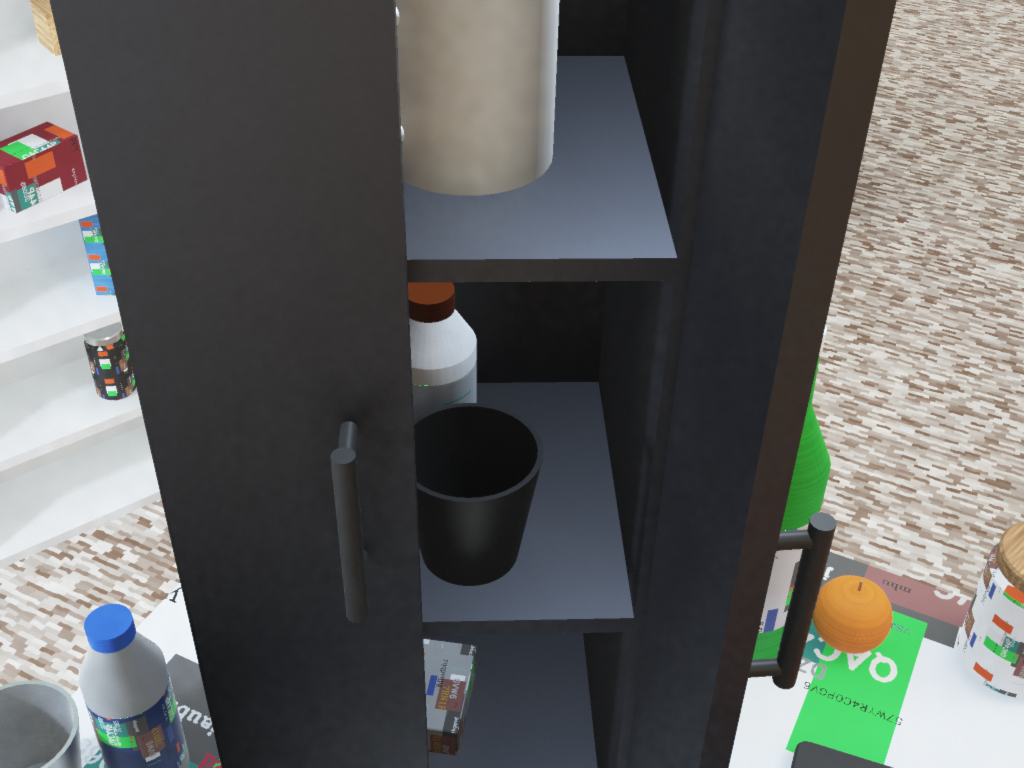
From where this photo was taken, how far away is the mug at x=476, y=92? Answer in cm.
Answer:
53.4 cm.
What's the depth of the cup at x=474, y=468 in this frame? Answer in cm.
Answer:
71.3 cm.
How long would a straight line from the spot at x=146, y=670 to the mug at x=476, y=92 be? Answer in cm.
Answer:
46.5 cm.
Camera distance of the bottle at x=129, y=694? Answer in cm.
Answer:
78.9 cm.
So how far away from us is the spot at x=365, y=391 in this picture? Answer in cm.
Answer:
54.8 cm.
Estimate how far from the lens the spot at x=917, y=170 is. Answer in cm.
Answer:
308.9 cm.
Check whether the spot at x=407, y=89 lies at a greater depth than the spot at x=146, y=670.
Answer:
No.
Seen from the camera, which is farther off, the spot at x=924, y=405 or the spot at x=1017, y=138?
Answer:
The spot at x=1017, y=138.
